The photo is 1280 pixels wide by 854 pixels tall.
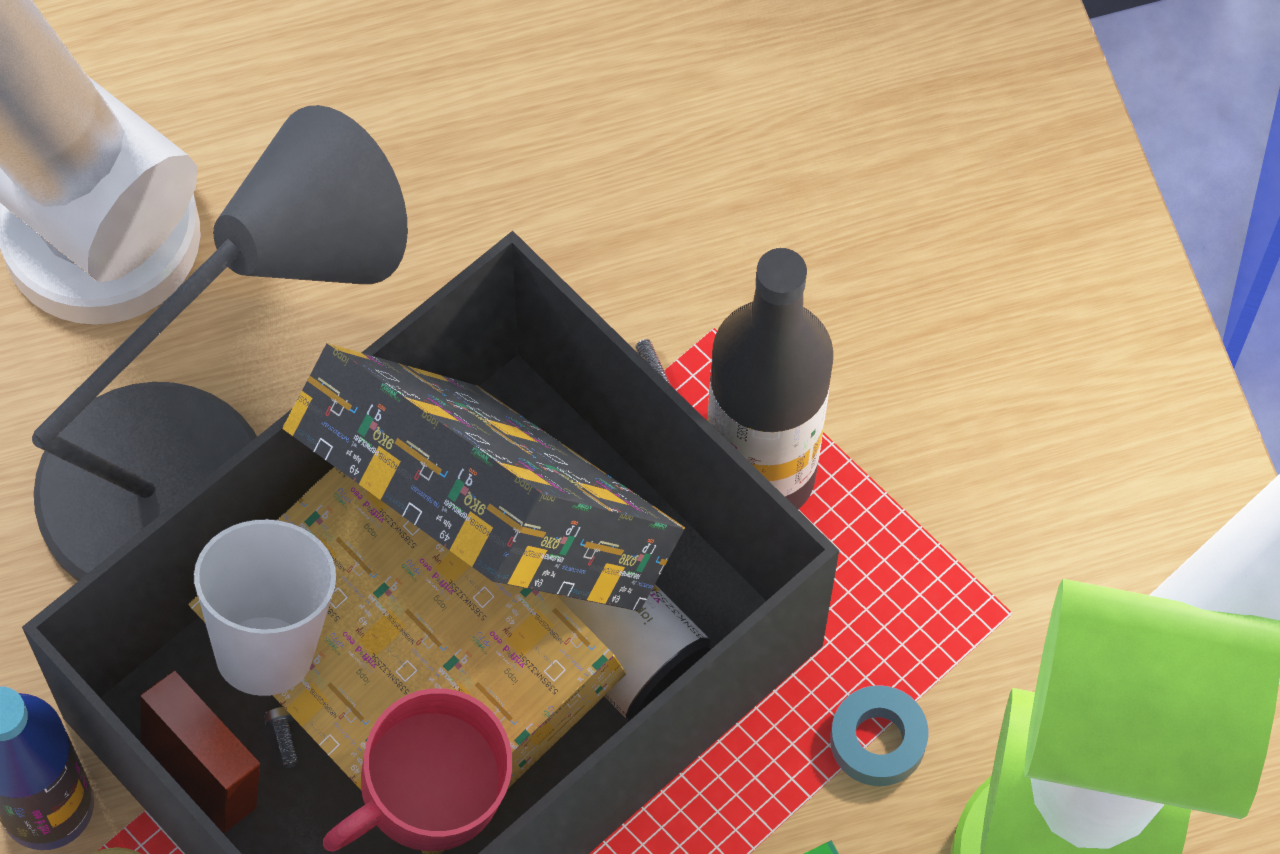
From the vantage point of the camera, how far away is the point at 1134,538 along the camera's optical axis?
222.6 centimetres

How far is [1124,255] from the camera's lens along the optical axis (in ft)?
7.59

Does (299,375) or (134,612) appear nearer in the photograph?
(134,612)

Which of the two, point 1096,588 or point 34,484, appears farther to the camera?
point 34,484

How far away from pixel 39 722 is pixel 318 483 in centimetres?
24.0

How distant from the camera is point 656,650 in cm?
210.8

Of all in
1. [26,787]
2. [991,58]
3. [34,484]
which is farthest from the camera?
[991,58]

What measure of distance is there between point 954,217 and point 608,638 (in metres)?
0.42

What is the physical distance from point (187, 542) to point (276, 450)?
8.1 centimetres

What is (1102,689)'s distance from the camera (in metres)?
1.65

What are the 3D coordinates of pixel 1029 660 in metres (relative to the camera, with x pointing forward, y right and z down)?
(2.190, 0.257, 0.154)

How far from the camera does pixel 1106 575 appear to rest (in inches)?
87.20

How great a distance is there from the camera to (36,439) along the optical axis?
2.04 meters

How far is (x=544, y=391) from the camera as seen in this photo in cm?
226.2

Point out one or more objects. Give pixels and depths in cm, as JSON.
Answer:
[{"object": "cup", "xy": [264, 602], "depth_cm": 207.9}, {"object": "box", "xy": [482, 480], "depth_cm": 196.1}]

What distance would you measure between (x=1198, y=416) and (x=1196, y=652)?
630mm

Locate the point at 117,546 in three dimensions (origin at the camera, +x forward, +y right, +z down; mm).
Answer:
(2197, -346, 79)

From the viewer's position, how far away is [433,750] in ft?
6.69
